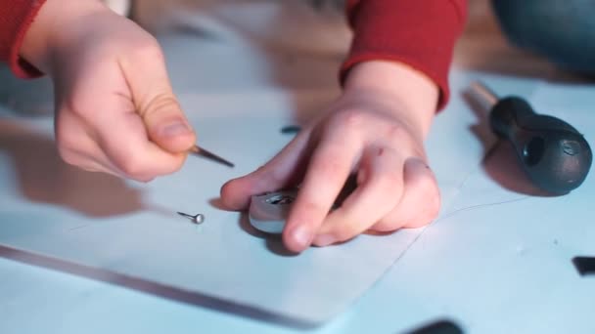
Does the camera see the surface at column 433, row 7 from a shorter distance than the surface at column 76, row 198? No.
How far would I have to move to get from the surface at column 433, row 7 to the small screwdriver at column 537, row 142 in a straight line? Use millimetres. 158 mm.
How far from the camera would you say the surface at column 279, row 214 is? Use millimetres. 485 mm.
So how far is the surface at column 76, row 71 from the surface at column 279, row 214? Use millimetres. 131 mm.
Give me the range from the camera to the small screwdriver at column 537, row 142. Use millimetres. 529 mm.
In this picture, how far from the camera is the surface at column 76, row 71? Use millimetres. 481 mm.
